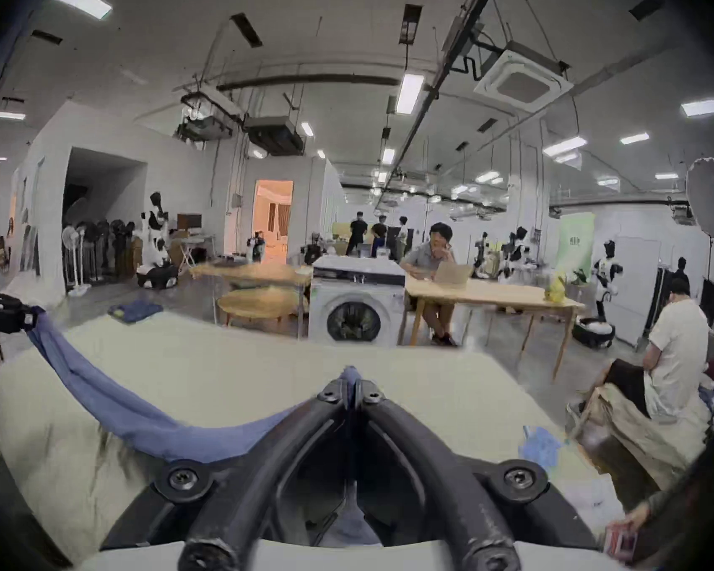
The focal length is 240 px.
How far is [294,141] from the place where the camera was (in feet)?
16.688

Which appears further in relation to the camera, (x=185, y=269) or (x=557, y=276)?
(x=185, y=269)

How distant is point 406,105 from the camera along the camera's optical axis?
10.569 ft

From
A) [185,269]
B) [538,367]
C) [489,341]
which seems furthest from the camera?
[185,269]

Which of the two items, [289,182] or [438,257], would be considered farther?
[289,182]

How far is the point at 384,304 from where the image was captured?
1.465 meters

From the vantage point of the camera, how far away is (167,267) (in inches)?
117.85

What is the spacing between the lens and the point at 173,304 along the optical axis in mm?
2515

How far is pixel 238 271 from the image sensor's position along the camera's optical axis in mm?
1580

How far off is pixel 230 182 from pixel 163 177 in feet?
6.057

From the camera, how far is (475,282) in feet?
6.658

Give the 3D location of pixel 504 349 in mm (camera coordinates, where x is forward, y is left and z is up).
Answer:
(2309, -1665, -724)

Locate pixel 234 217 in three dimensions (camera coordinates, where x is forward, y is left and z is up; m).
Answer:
(5.713, 3.288, 1.814)

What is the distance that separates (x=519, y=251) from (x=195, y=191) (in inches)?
279.92

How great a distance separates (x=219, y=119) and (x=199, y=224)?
260.2 cm

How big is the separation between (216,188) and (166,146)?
182.2cm

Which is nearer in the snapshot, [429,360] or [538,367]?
[429,360]

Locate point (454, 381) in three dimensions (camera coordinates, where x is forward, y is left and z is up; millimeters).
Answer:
(797, -363, -357)

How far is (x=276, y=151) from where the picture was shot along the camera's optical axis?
537.9 cm

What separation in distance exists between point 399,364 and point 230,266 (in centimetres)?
145.3

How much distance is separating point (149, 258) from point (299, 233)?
391.8 cm

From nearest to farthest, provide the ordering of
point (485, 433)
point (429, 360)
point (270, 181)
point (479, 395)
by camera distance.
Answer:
point (485, 433)
point (479, 395)
point (429, 360)
point (270, 181)

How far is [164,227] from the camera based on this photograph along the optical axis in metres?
2.969
